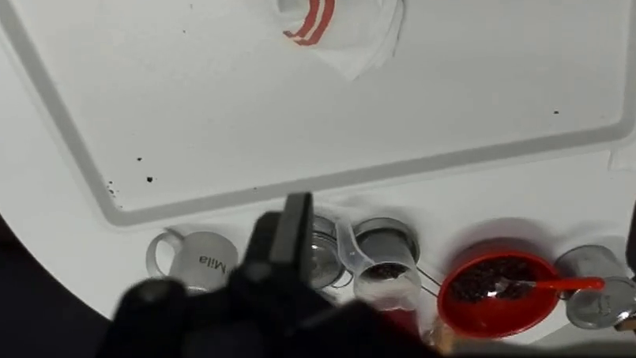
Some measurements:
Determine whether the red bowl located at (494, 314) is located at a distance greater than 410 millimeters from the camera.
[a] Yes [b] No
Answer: a
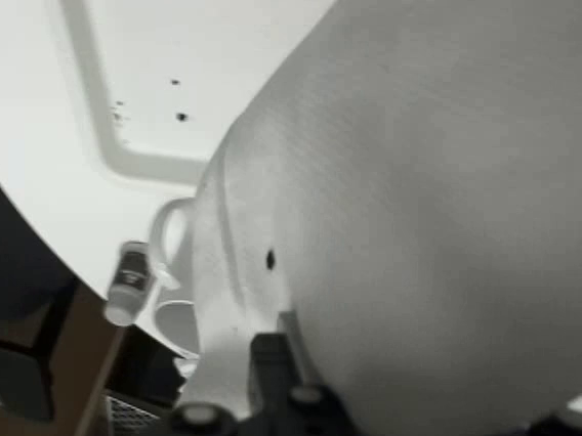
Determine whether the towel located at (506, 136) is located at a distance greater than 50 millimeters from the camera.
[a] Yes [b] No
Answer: a
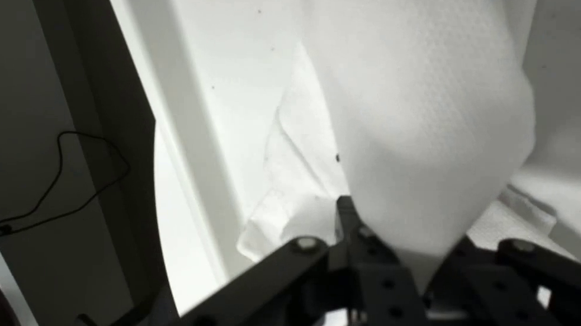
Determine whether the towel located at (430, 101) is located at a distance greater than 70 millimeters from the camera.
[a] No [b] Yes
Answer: b
